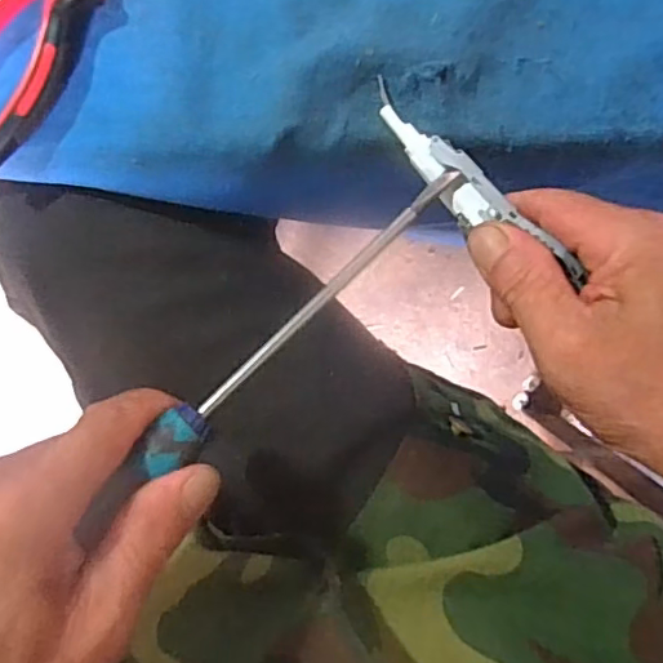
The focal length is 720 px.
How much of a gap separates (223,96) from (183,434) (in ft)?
0.491

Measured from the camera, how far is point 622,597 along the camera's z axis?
370 mm

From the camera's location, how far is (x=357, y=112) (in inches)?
12.40

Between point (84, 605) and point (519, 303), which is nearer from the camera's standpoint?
point (84, 605)

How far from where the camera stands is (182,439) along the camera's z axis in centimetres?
27.2

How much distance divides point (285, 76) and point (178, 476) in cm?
17.5

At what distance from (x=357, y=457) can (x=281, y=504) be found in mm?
45

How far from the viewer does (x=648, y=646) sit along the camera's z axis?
36.9 centimetres

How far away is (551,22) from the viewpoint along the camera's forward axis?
307 mm

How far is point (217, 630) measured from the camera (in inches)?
14.35

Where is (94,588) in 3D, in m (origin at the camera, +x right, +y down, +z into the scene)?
(-0.079, 0.084, 0.242)

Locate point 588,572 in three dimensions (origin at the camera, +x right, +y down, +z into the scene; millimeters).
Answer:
(119, 112, 367)

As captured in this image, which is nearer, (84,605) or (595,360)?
(84,605)

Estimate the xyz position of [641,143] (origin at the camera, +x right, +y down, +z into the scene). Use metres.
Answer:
(0.131, -0.081, 0.316)

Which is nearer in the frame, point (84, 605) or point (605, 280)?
point (84, 605)

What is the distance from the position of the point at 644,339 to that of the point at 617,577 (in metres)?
0.161

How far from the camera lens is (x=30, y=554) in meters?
0.228

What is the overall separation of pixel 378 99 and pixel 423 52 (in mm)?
27

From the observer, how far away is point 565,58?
0.309 meters

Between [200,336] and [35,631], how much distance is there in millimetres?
167

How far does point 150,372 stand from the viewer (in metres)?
0.354
